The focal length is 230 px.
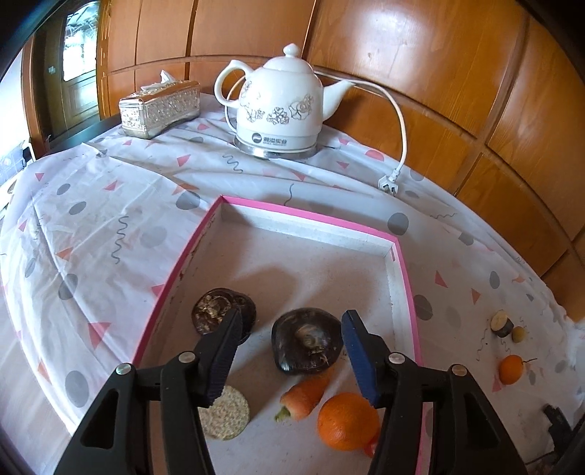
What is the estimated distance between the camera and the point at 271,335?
0.140 m

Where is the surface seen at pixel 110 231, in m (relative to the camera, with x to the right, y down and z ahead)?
(-0.198, -0.024, 0.187)

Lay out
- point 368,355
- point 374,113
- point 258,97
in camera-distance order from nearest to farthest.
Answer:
point 368,355, point 258,97, point 374,113

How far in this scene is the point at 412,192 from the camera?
0.358 meters

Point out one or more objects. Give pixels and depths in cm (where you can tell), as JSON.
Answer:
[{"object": "small yellowish round", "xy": [518, 333]}, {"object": "silver tissue box", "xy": [161, 108], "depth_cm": 32.5}, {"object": "small orange fruit", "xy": [511, 369]}, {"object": "loose plug", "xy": [388, 183], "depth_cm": 30.6}, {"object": "pink-rimmed tray", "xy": [310, 217], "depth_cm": 21.1}, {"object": "round grainy slice", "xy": [227, 413], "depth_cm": 9.4}]

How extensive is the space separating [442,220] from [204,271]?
0.368 metres

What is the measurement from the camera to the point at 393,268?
0.204 m

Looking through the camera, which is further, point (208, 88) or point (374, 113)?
point (208, 88)

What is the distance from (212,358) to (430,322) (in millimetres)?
207

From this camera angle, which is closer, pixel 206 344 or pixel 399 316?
pixel 206 344

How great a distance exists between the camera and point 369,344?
0.084 metres

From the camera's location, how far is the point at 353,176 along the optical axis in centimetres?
33.7

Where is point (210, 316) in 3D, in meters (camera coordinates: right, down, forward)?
(-0.051, 0.040, 0.134)

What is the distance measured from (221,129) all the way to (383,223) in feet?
1.160

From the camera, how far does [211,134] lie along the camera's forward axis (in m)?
0.364

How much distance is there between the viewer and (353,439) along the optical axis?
0.294ft

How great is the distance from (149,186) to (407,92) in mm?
443

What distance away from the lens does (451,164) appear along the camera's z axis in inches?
12.71
